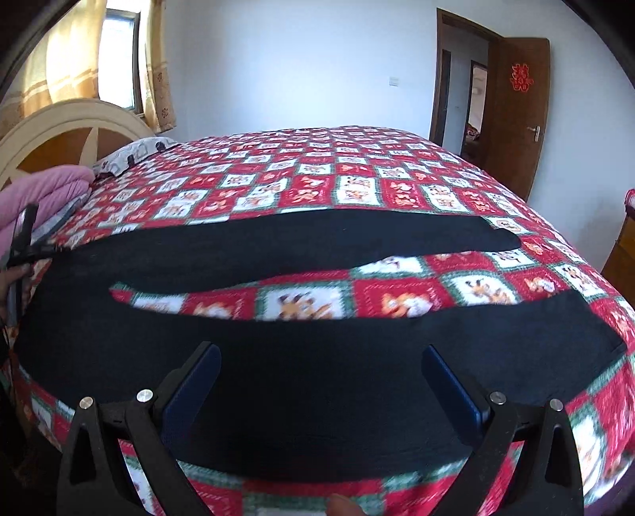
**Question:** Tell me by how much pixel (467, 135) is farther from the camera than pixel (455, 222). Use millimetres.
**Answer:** 2857

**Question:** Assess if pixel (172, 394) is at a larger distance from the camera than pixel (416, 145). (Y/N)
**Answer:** N

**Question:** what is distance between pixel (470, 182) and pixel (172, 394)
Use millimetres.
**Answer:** 737

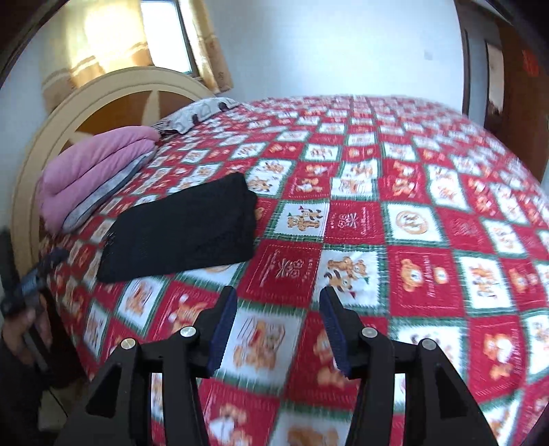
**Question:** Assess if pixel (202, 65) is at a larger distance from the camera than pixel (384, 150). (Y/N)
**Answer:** Y

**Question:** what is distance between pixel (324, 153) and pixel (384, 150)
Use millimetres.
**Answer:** 149

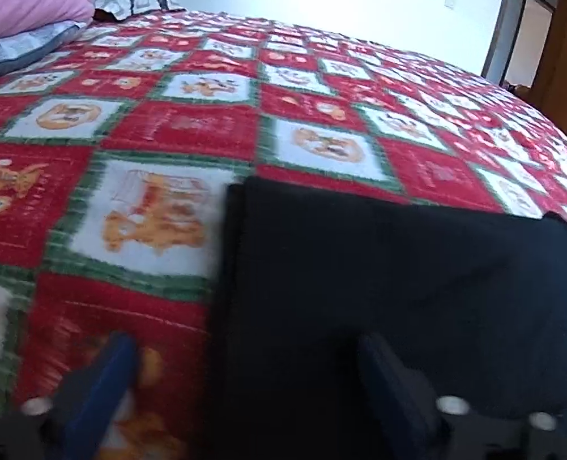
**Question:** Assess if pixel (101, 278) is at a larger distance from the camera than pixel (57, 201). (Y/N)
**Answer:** N

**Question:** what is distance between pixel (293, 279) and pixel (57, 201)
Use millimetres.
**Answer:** 122

